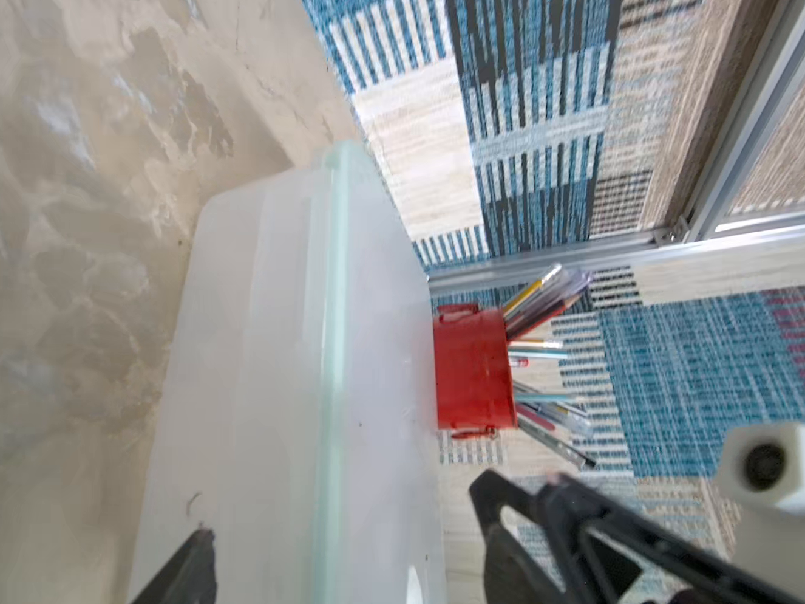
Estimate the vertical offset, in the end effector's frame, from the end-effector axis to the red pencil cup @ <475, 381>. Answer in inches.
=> 3.5 down
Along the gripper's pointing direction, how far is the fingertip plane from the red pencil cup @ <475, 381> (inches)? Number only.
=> 7.3
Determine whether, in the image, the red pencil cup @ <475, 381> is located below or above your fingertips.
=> Above
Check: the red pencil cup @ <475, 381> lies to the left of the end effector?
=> No
